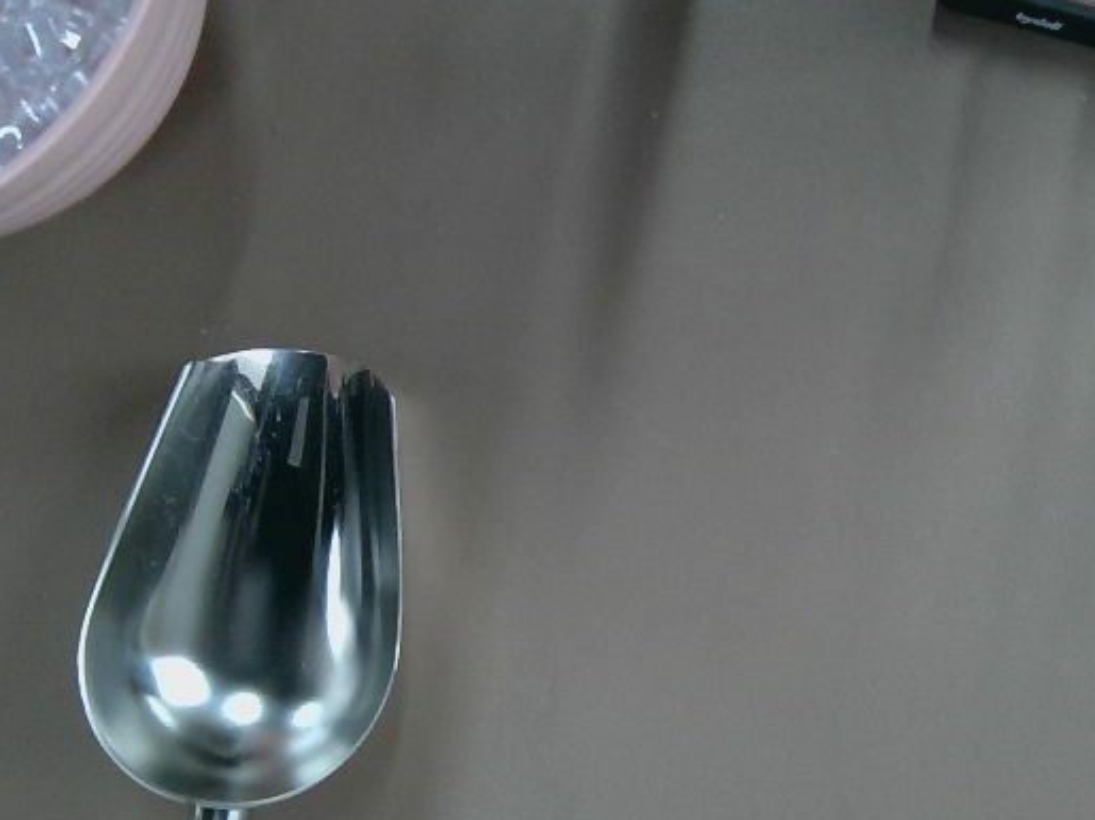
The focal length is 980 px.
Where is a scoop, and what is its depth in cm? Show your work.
Location: (249, 636)
Edges: (83, 625), (368, 732)
Span in pixels = sqrt((368 - 83)**2 + (732 - 625)**2) = 304 px
Real span ~ 9.4 cm
Depth = focal length * real span / span in pixels = 980 * 9.4 / 304 = 30.3 cm
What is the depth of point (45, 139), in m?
0.238
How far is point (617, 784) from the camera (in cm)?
34.2
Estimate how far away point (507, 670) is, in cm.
34.0
